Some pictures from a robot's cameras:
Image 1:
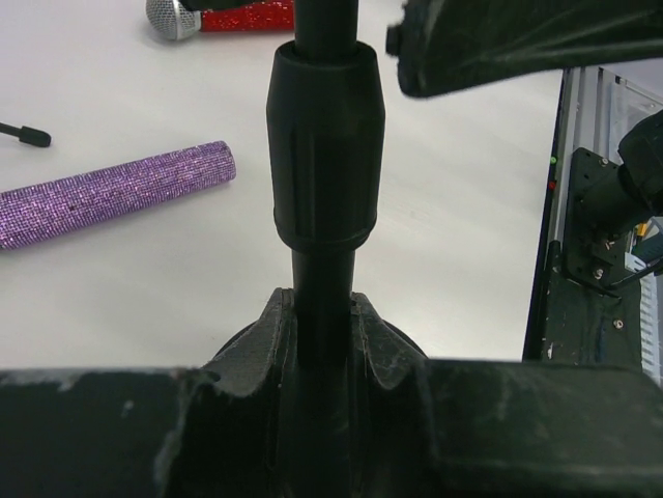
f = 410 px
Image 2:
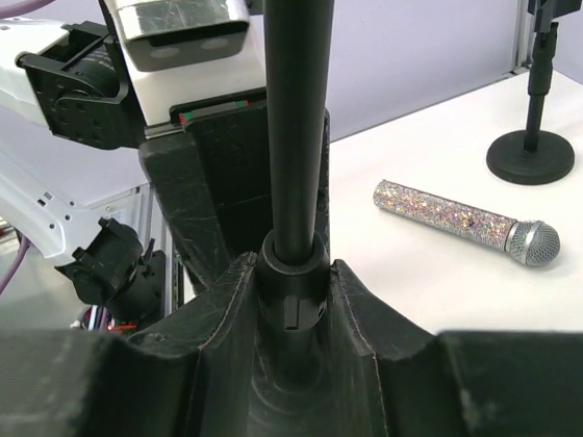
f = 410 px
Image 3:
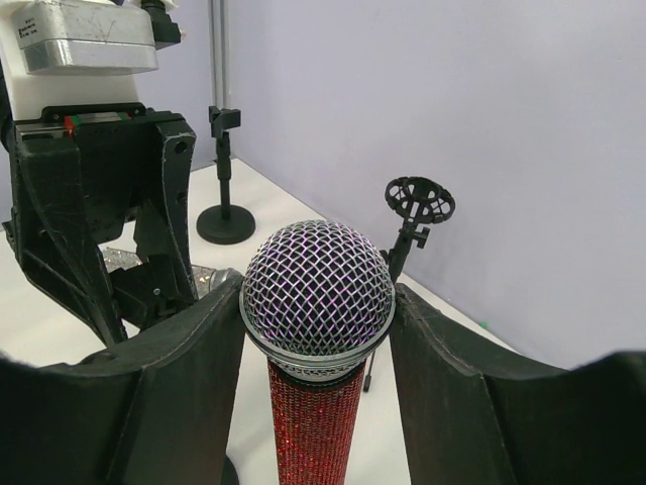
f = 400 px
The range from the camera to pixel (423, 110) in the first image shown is 48.6 centimetres.
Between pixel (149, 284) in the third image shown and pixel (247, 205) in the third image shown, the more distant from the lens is pixel (247, 205) in the third image shown.
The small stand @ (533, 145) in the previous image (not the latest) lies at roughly 54.5 centimetres from the camera.
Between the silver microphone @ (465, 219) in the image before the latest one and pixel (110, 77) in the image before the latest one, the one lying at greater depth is the silver microphone @ (465, 219) in the image before the latest one.
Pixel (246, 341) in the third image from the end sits 9.5 centimetres from the camera.
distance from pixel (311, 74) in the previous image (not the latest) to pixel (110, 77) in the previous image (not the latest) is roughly 22.5 centimetres
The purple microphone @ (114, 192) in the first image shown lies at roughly 31.2 centimetres from the camera.
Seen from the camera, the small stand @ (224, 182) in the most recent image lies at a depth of 68.8 centimetres.
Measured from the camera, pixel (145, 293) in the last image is 21.9 centimetres away.
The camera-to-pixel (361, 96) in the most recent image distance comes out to 65.8 centimetres.
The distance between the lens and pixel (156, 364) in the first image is 29.6 centimetres.
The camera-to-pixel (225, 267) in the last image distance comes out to 67.1 centimetres.
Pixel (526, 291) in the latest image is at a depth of 58.1 centimetres.
